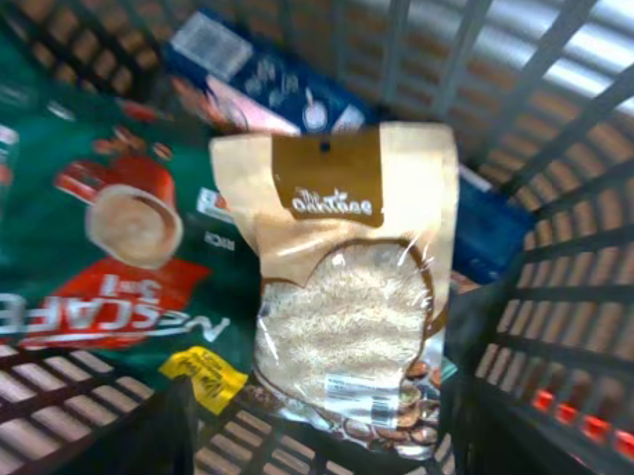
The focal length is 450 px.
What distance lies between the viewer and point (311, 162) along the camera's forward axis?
289 millimetres

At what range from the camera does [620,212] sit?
0.23 m

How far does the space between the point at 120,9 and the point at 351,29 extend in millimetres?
182

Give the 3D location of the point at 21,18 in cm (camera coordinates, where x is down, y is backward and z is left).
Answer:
(-14.0, -28.8, 18.9)

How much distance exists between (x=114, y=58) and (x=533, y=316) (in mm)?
363

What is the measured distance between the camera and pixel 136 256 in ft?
0.85

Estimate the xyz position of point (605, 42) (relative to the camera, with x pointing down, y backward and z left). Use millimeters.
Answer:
(-79, -177, -117)

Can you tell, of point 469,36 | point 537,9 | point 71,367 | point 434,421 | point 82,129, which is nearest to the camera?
point 537,9

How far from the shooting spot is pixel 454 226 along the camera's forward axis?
0.28 meters

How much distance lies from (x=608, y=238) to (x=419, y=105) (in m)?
0.13

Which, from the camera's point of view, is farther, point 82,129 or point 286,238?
point 286,238

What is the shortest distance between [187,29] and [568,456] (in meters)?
0.32

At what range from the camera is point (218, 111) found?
12.24 inches

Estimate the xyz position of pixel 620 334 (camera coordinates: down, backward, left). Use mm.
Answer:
(43, -193, -133)

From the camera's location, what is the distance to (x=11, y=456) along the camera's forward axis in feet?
0.63

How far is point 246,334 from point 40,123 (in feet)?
0.57

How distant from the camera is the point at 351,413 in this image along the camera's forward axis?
0.30 metres

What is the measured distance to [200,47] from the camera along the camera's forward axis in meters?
0.30

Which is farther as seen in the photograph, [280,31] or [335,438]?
[335,438]

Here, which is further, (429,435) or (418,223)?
(429,435)

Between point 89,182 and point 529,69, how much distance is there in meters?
0.24

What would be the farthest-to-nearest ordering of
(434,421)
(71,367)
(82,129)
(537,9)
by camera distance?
(434,421)
(71,367)
(82,129)
(537,9)

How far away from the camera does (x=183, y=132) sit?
12.12 inches
